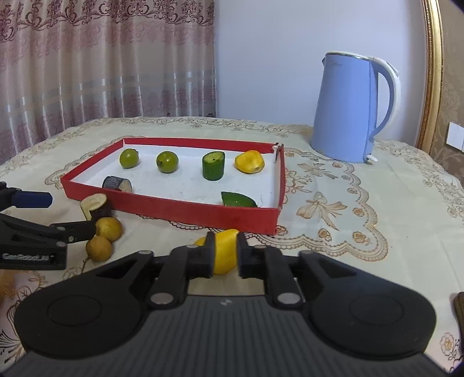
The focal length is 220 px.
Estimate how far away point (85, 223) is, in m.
0.166
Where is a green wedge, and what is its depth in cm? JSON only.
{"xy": [238, 199], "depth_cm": 23.0}
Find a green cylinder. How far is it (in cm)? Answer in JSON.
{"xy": [213, 166], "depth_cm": 30.6}
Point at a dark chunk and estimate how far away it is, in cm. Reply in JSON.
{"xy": [117, 183], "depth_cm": 24.5}
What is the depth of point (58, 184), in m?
0.310
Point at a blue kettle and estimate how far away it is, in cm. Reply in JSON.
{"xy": [352, 107], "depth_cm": 35.7}
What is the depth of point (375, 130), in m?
0.354
